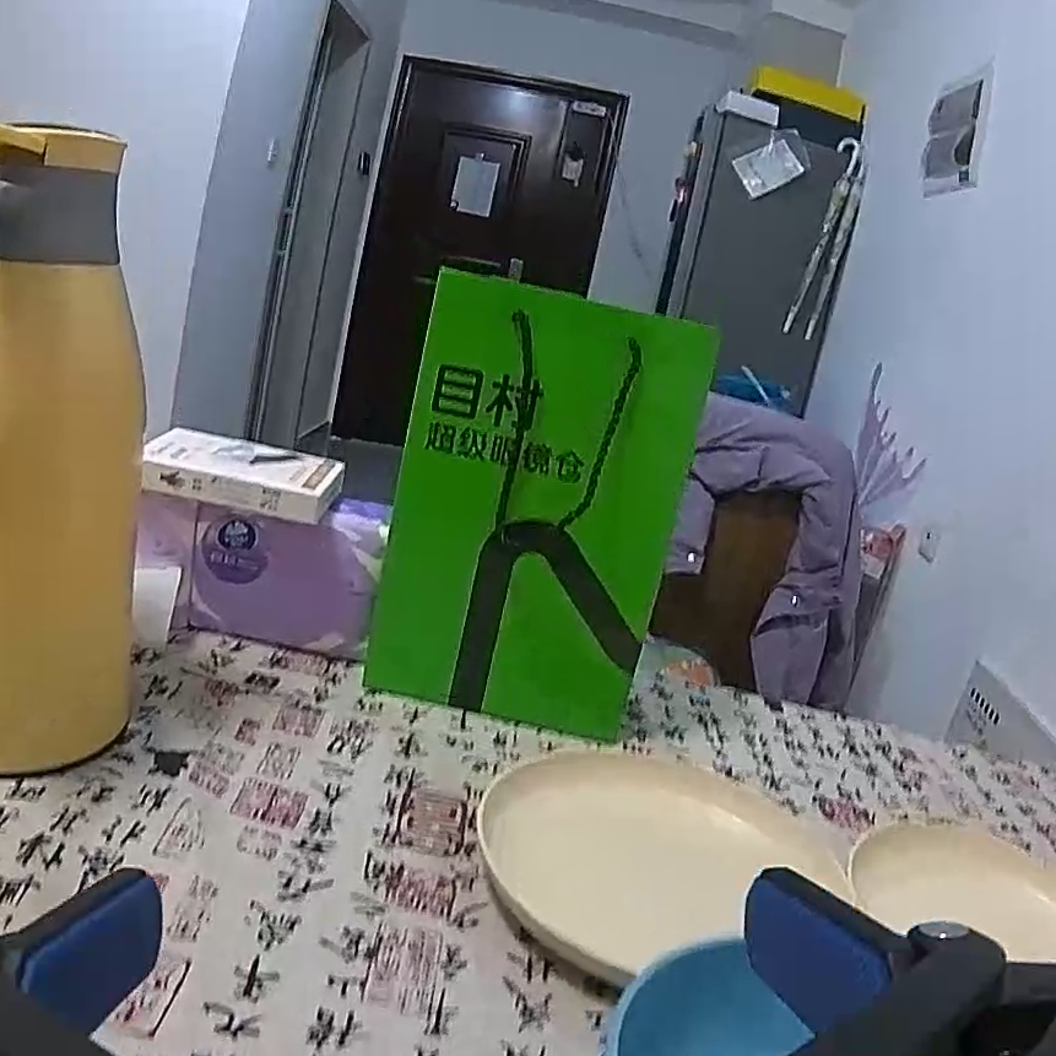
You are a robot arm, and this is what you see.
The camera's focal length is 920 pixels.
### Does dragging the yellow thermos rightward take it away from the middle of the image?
No.

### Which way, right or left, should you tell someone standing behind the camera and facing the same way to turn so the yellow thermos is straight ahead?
Left.

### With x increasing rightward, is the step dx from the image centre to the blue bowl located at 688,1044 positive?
Yes.

